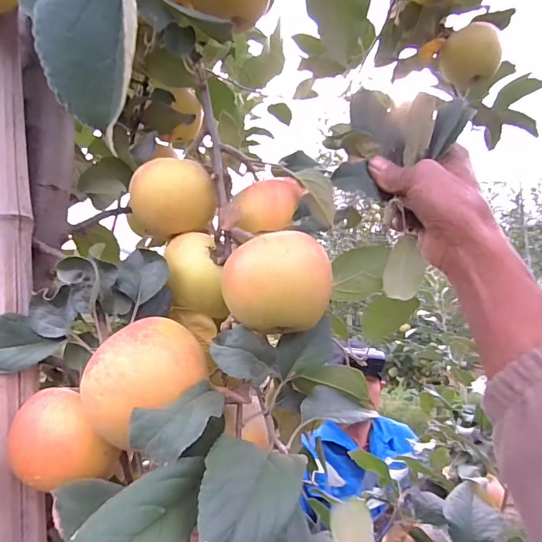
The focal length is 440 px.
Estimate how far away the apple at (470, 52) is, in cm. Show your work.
Endpoints: (470, 23), (470, 88)
Real size ~ 7.4 cm
Apparent size = 88 - 23 = 65 px
Distance from the camera = focal length * real size / apparent size = 440 * 7.4 / 65 = 50.1 cm
